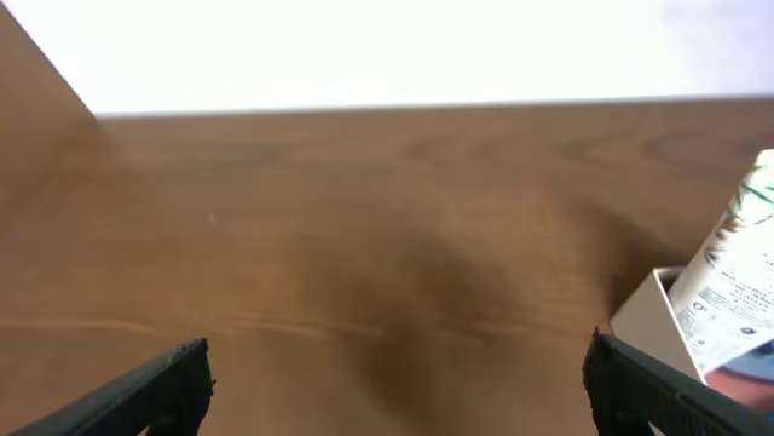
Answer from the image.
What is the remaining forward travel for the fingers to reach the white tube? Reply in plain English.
11.8 cm or so.

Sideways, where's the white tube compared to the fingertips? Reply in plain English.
Close to 19.7 cm right.

